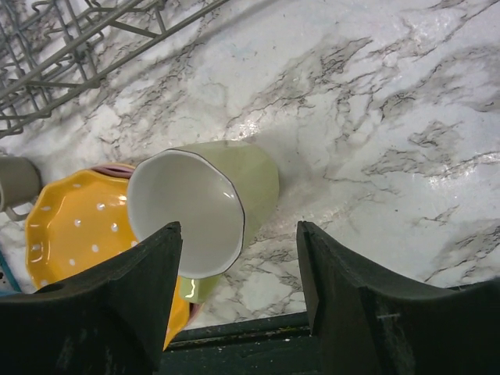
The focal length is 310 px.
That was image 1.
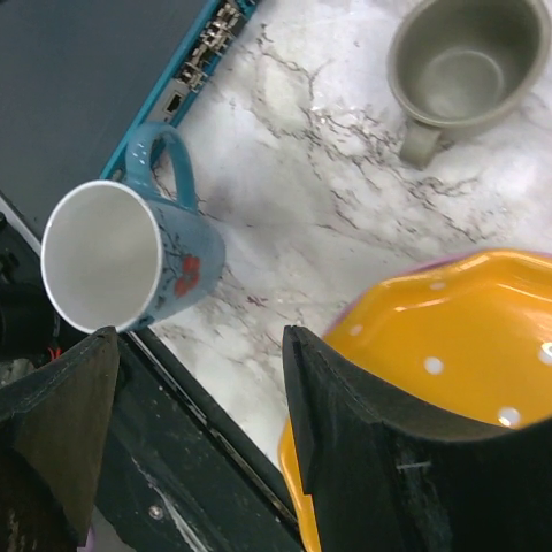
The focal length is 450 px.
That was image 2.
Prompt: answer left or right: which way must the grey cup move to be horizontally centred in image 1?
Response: Right

